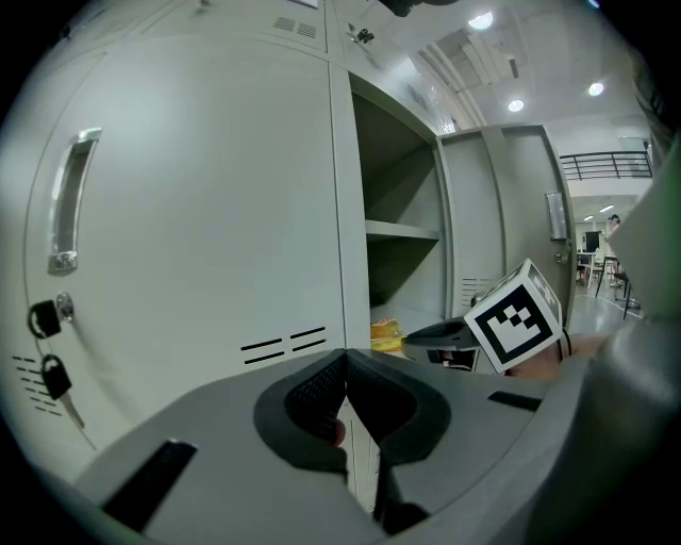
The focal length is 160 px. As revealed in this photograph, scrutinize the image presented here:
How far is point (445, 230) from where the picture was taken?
308 mm

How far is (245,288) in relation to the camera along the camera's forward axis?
0.096m

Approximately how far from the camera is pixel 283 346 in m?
0.111

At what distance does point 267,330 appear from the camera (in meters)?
0.104

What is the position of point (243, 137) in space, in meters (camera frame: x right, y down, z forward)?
(-0.070, -0.098, 0.086)

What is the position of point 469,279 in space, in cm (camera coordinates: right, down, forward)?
(26.8, 1.6, 27.6)

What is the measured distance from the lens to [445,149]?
10.34 inches

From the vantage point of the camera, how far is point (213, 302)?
3.36 inches

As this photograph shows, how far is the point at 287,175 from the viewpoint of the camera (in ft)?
0.351

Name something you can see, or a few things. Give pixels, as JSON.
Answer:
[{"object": "packet", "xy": [384, 336]}]

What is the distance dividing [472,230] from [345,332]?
1.046ft

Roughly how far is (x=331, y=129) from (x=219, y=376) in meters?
0.227

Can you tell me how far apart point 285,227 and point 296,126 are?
0.303 feet

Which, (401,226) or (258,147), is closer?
(258,147)

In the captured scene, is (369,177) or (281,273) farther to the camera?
(369,177)

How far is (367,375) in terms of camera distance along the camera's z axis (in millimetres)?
79

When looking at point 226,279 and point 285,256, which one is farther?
point 285,256

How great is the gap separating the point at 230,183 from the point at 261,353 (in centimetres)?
12.0
